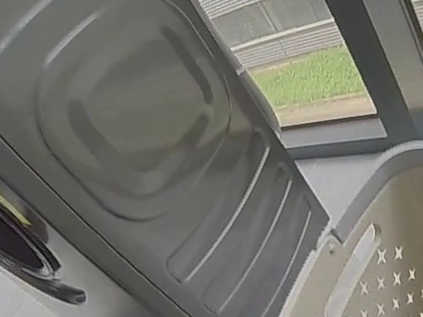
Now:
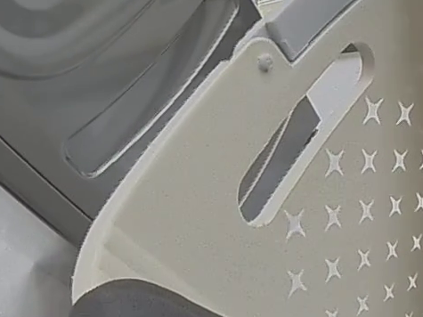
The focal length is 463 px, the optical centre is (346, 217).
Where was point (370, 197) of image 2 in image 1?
[382, 301]
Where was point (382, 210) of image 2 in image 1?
[389, 307]
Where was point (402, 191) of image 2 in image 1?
[399, 294]
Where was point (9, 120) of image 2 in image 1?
[133, 250]
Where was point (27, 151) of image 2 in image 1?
[145, 270]
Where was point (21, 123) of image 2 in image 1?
[140, 251]
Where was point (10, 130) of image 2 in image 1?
[134, 256]
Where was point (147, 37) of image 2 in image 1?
[213, 180]
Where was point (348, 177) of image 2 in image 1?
[371, 293]
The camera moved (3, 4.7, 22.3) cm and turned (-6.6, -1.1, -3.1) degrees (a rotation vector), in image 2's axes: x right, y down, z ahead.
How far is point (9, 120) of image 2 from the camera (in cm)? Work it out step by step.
Match in image 1: (133, 250)
Lens distortion: too large to triangulate
Estimated depth ≈ 34.1 cm
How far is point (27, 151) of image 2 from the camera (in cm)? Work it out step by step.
Match in image 1: (145, 270)
Lens distortion: too large to triangulate
Estimated depth ≈ 35.8 cm
